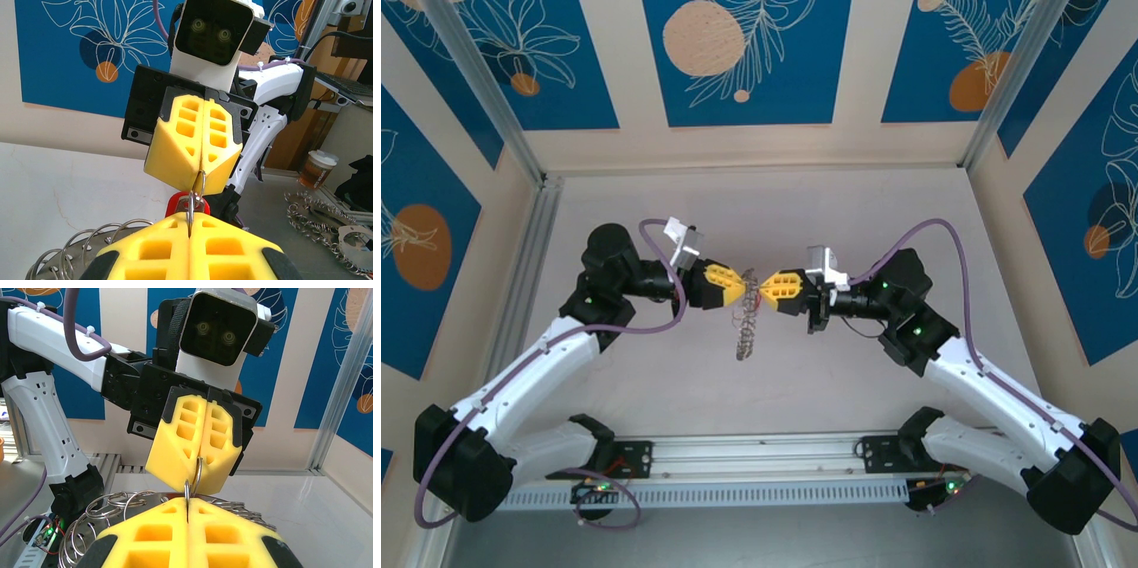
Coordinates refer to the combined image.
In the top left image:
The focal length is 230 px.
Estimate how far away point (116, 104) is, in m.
0.706
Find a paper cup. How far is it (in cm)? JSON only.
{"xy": [317, 169], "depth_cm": 81.4}
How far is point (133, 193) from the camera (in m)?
0.613
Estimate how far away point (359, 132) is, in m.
2.222
